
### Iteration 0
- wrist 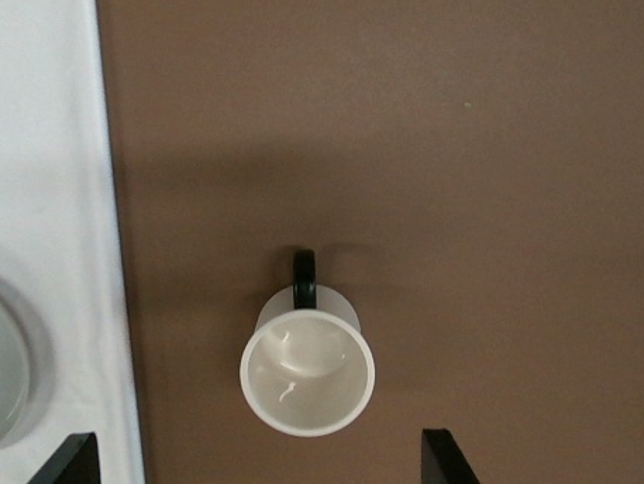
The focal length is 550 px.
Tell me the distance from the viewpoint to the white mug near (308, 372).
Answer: About 47.3 cm.
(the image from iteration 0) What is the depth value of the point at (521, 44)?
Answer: Its depth is about 42.2 cm.

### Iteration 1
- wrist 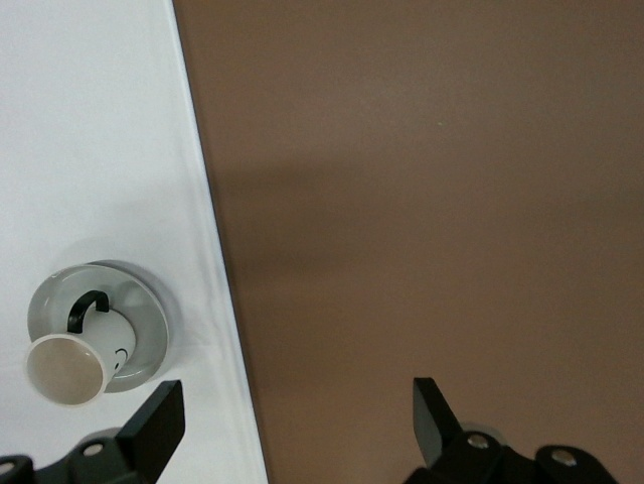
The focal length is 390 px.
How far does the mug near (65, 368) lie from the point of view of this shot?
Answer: The mug near (65, 368) sits about 45.3 cm away.
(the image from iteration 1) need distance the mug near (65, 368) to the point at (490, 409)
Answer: approx 54.7 cm
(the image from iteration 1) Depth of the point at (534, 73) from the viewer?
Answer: Maybe 43.1 cm.
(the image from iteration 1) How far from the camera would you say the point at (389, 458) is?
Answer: About 56.0 cm from the camera.
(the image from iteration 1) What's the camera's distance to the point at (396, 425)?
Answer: Somewhere near 54.7 cm.
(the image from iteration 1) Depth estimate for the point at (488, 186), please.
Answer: It's about 46.4 cm away.
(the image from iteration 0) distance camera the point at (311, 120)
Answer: 43.4 cm.
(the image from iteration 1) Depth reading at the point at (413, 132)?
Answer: Its depth is about 45.1 cm.
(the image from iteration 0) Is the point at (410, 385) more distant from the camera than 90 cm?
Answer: no
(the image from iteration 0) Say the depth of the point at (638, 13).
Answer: Maybe 41.7 cm.
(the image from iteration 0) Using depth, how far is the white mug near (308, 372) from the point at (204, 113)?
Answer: Around 23.4 cm.
